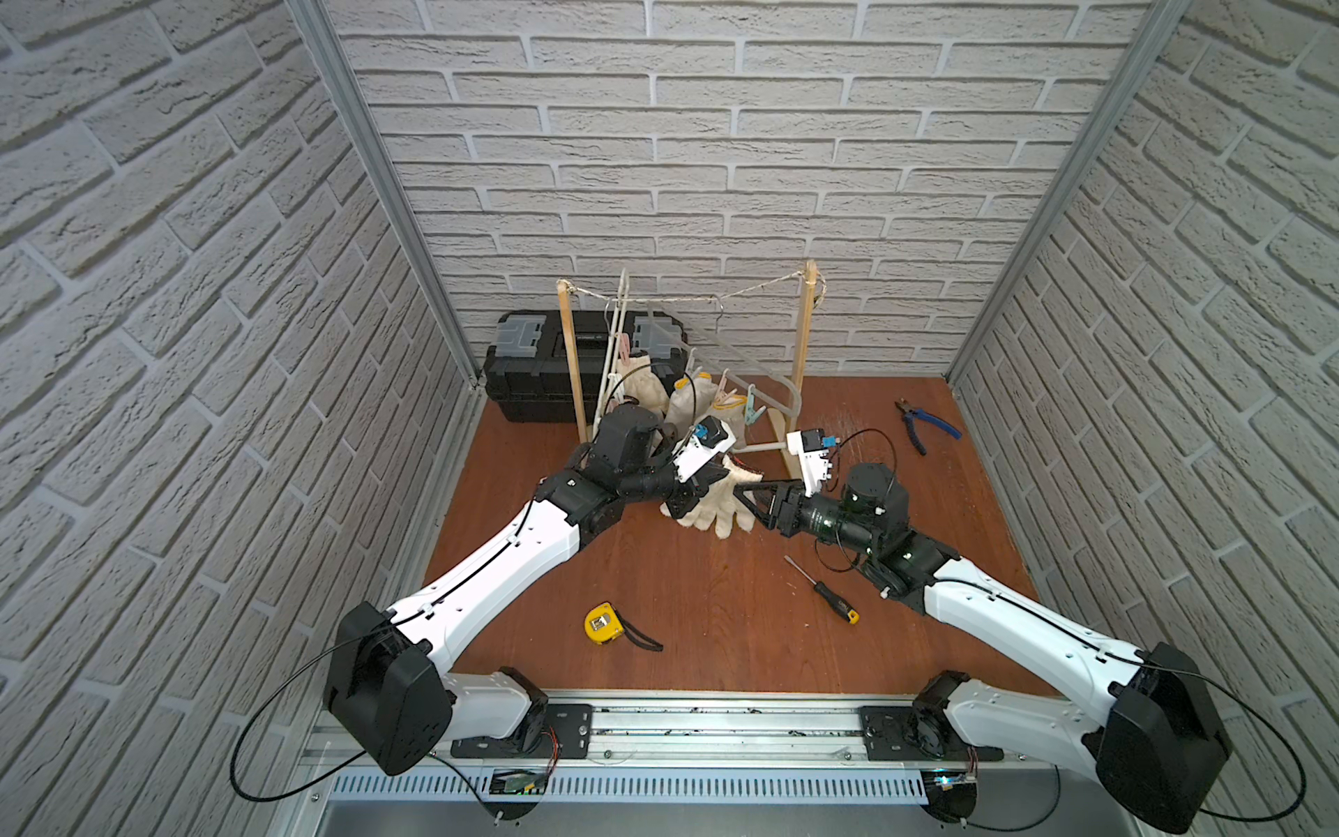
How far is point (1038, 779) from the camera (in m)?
0.72
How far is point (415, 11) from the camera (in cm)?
72.0
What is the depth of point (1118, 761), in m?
0.43
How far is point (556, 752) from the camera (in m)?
0.73
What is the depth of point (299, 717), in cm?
72.4
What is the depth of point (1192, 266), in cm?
67.2
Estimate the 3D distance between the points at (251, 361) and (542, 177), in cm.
53.7
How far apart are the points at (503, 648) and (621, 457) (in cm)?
47.3
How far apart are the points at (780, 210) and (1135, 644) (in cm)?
91.0
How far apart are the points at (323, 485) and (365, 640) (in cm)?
46.6
